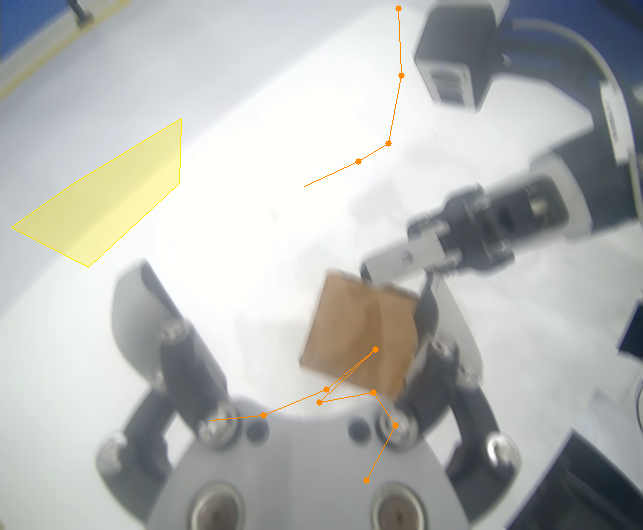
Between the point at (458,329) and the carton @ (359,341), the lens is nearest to the point at (458,329).
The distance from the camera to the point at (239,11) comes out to 1509 mm.
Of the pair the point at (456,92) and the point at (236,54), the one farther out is the point at (236,54).
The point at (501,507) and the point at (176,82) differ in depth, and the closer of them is the point at (501,507).
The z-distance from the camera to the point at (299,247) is 301 mm.
